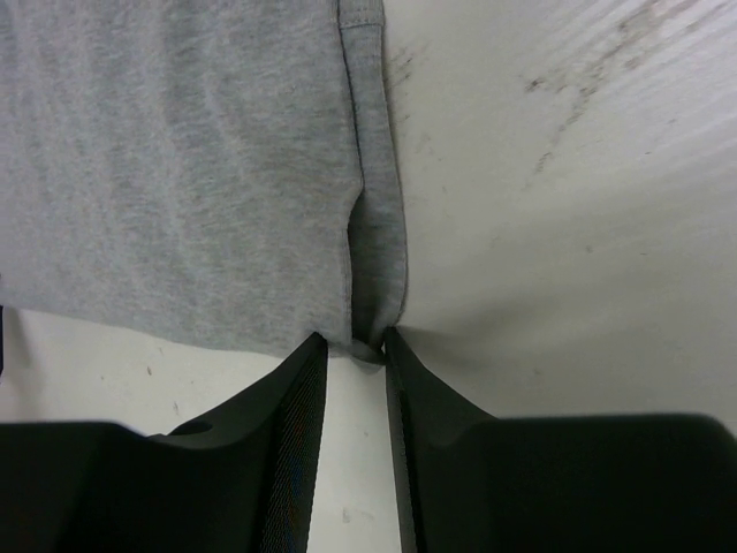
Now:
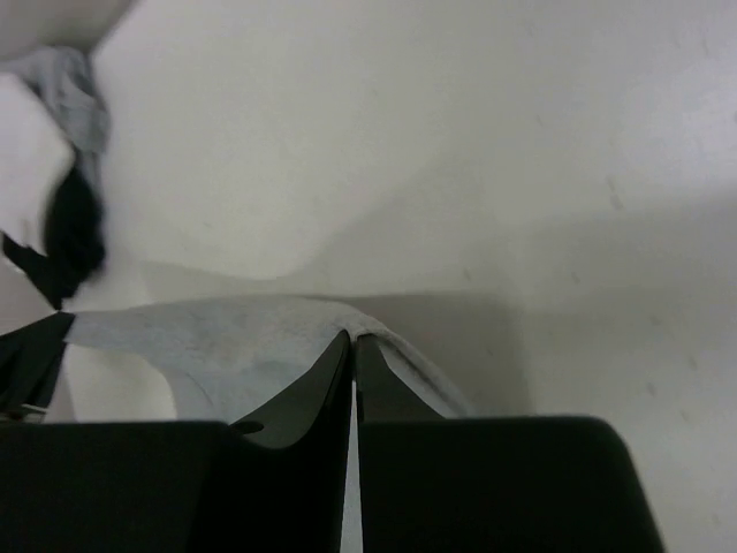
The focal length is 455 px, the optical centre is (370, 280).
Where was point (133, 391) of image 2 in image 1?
out of view
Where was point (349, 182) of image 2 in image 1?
out of view
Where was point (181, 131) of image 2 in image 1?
out of view
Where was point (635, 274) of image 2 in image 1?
out of view
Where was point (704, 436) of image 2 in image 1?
out of view
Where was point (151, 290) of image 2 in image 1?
out of view
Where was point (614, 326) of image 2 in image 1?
out of view
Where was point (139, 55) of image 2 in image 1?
out of view
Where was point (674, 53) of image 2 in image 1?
out of view
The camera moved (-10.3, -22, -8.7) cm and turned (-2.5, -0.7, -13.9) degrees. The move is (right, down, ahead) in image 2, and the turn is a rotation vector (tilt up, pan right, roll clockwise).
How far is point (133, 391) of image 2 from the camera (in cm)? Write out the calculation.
Same point in image 1: out of view, so can't triangulate
Depth: about 52.5 cm
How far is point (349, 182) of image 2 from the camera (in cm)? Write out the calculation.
Same point in image 1: out of view, so can't triangulate
Depth: about 26.9 cm
